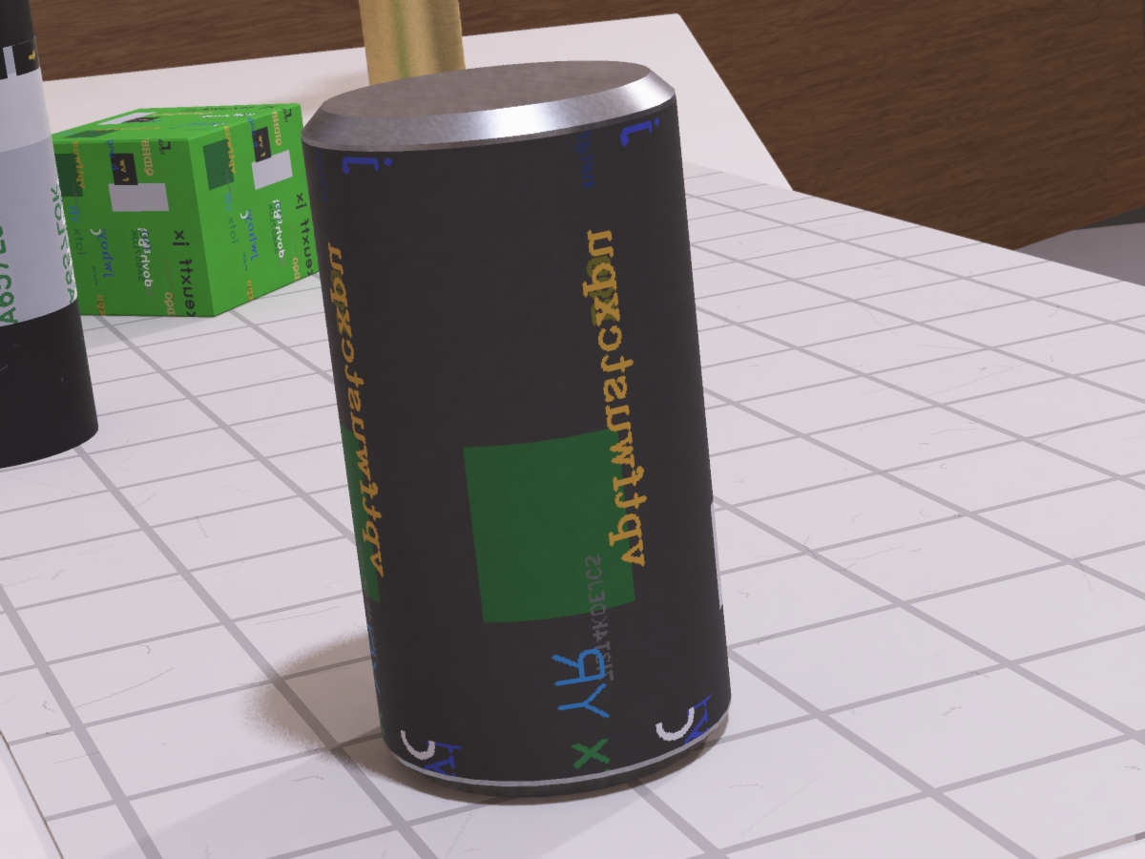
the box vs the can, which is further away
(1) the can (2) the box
(2)
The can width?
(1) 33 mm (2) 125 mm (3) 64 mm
(3)
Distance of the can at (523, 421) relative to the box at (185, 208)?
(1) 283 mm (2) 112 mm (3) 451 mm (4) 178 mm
(3)
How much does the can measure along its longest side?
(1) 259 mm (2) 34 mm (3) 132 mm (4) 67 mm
(3)
